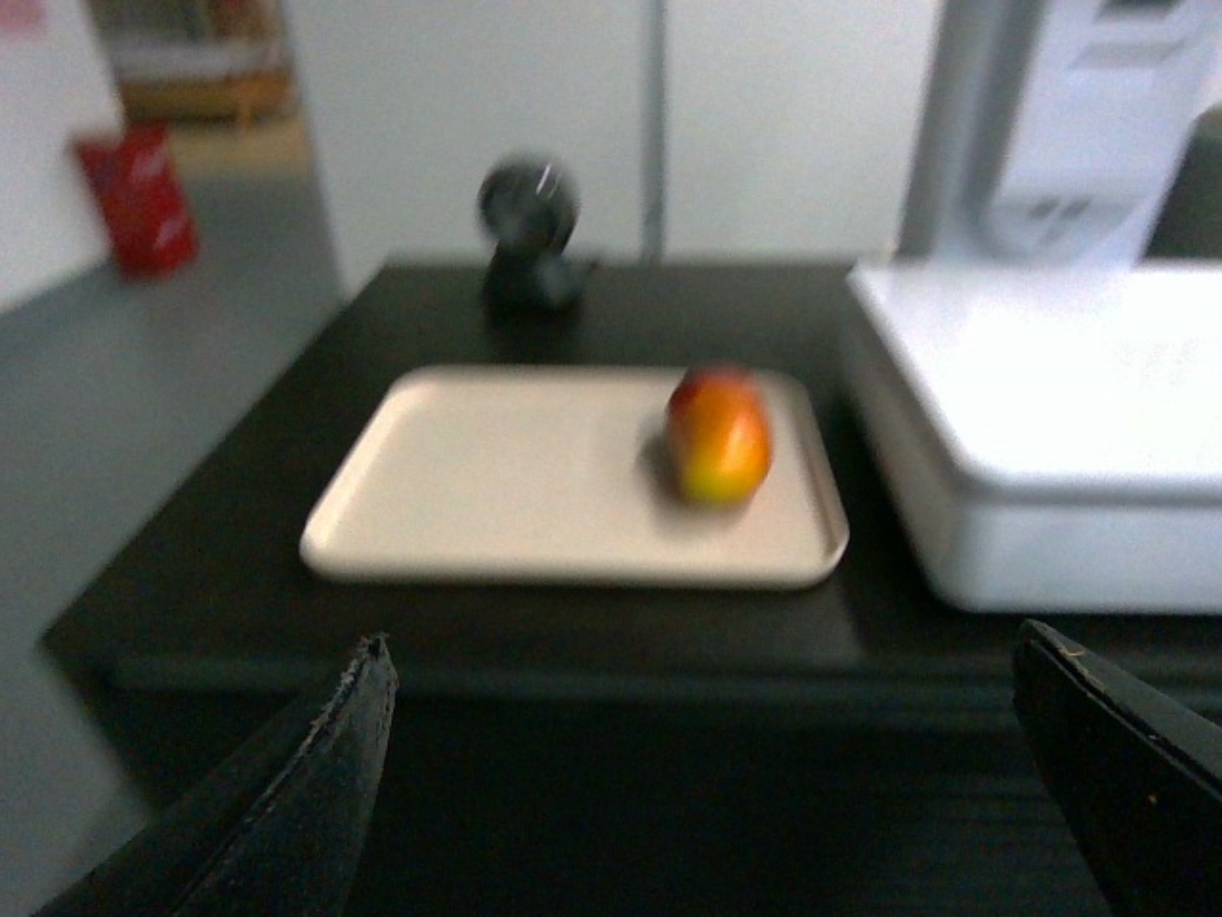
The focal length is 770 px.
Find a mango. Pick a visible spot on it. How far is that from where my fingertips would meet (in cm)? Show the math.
Where the fingertips would meet: pixel (696, 649), depth ≈ 10.0 cm
Mango: pixel (716, 438), depth ≈ 43.8 cm
Ahead = object depth - fingertip depth = 43.8 - 10.0 = 33.8 cm
Right of the fingertips ≈ 4.1 cm
Down from the fingertips ≈ -4.4 cm
Straight-line distance = sqrt(ahead^2 + right^2 + down^2) = sqrt(33.8^2 + 4.1^2 + (-4.4)^2) = 34.3 cm
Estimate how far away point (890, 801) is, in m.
0.38
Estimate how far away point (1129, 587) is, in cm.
35.3
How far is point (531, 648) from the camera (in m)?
0.38
